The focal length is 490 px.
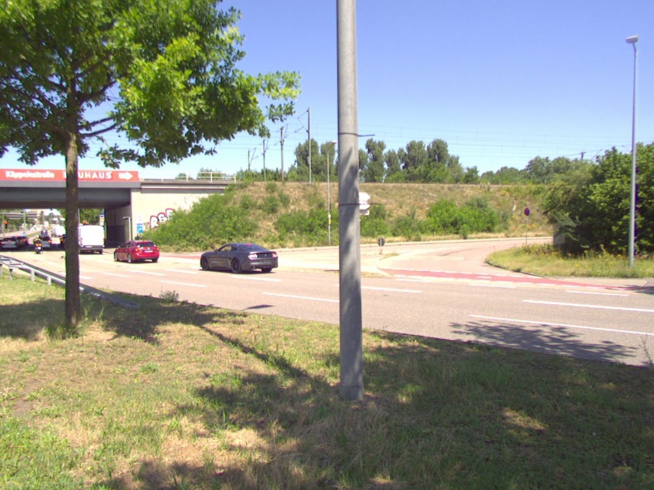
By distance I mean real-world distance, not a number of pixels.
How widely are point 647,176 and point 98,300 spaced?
24.1 m

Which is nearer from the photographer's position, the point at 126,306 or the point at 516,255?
the point at 126,306

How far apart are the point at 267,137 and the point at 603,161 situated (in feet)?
76.1

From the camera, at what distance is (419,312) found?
33.9 ft

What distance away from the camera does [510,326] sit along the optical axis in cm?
872

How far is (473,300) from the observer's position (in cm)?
1258

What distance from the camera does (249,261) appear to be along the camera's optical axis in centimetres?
2071

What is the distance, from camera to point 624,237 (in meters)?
23.7

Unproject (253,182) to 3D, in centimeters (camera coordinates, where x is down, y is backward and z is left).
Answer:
(-799, -6340, 979)

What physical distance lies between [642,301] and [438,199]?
46802 millimetres

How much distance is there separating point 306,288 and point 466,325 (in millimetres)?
7755

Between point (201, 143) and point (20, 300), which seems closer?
point (201, 143)

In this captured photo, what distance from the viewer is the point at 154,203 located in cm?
4919

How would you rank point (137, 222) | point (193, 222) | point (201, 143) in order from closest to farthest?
point (201, 143)
point (193, 222)
point (137, 222)

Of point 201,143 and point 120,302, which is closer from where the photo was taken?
point 201,143

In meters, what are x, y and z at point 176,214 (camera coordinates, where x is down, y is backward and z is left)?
(-2.90, -47.35, 15.06)

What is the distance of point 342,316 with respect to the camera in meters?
9.73

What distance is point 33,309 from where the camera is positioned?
9.73m

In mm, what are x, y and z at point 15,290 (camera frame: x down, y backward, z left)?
(1294, -13497, 9079)

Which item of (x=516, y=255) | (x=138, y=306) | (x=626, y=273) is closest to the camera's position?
(x=138, y=306)

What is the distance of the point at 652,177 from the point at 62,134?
82.1 ft

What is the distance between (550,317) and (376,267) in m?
16.4

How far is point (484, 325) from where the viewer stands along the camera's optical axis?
883cm
